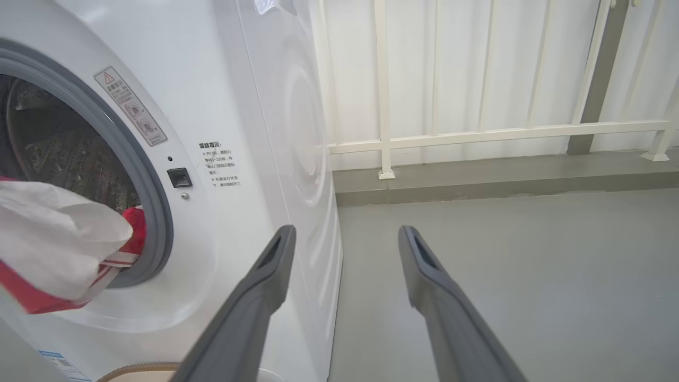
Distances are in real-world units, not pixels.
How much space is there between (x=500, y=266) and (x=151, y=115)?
812 millimetres

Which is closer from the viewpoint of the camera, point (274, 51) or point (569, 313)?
point (274, 51)

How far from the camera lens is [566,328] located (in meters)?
0.525

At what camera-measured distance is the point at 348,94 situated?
42.56 inches

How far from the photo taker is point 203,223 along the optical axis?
30.0 centimetres

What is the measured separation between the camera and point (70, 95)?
0.242m

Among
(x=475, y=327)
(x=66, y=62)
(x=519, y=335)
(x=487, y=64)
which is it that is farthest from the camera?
(x=487, y=64)

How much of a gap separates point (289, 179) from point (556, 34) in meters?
1.247

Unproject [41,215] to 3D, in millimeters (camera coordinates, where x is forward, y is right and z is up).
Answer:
(210, -245, -3)

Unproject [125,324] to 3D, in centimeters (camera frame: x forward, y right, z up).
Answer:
(40.5, -33.0, -17.8)

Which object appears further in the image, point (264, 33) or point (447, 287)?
point (264, 33)

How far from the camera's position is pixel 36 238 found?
21.4 centimetres

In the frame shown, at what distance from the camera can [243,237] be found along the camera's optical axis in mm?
284

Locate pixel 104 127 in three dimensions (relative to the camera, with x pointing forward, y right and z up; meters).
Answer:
(0.254, -0.228, 0.083)

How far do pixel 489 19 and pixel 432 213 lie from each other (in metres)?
0.731

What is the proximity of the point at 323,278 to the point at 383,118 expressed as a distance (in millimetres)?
763

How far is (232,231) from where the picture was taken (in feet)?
0.921

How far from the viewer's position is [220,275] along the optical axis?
0.316 m

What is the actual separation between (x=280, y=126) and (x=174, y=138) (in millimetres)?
113

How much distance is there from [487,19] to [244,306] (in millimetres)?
1264

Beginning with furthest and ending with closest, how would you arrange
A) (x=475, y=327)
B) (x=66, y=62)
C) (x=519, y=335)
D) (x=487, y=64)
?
(x=487, y=64) → (x=519, y=335) → (x=66, y=62) → (x=475, y=327)

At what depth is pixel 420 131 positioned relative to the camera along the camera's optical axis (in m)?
1.125
